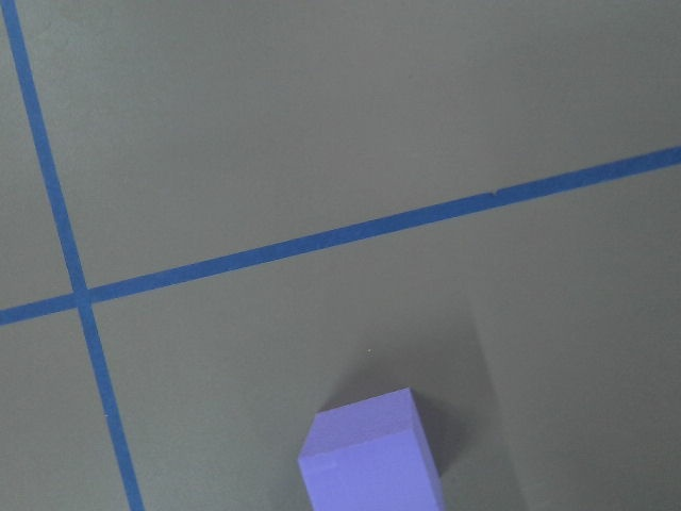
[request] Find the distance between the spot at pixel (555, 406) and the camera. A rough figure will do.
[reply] 285 mm
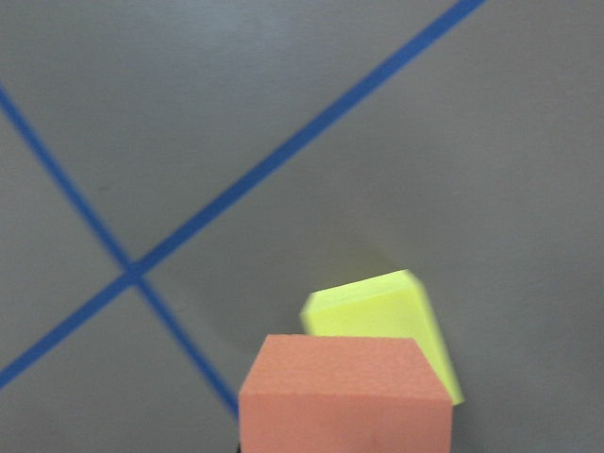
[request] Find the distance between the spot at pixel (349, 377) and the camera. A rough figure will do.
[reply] 118 mm
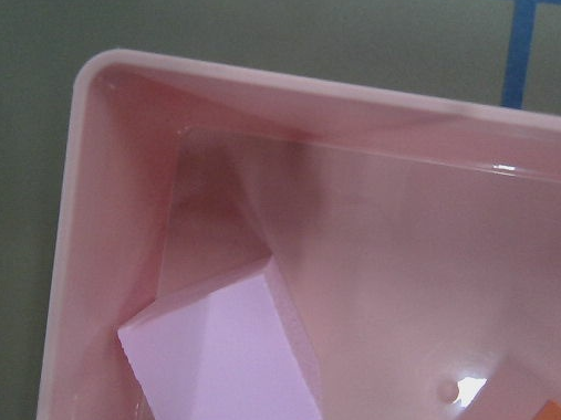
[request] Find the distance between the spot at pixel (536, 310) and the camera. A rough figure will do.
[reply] 258 mm
